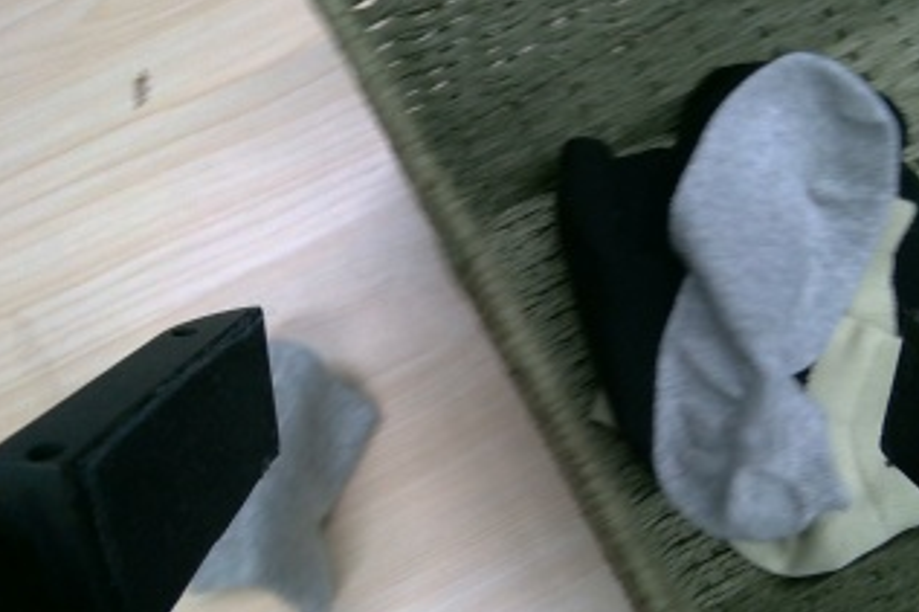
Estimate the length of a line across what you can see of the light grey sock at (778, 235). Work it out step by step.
Real span ≈ 15.3 cm
Edges: (730, 538), (807, 54)
Apparent span = √((807 - 730)² + (538 - 54)²) = 490 px
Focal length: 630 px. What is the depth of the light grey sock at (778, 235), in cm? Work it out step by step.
Distance from the camera = focal length · real span / apparent span = 630 · 15.3 / 490 = 19.7 cm
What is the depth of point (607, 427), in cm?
23.7
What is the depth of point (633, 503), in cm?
23.5
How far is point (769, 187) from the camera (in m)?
0.21
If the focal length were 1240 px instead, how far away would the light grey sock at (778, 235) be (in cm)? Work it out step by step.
Distance from the camera = focal length · real span / apparent span = 1240 · 15.3 / 490 = 38.7 cm
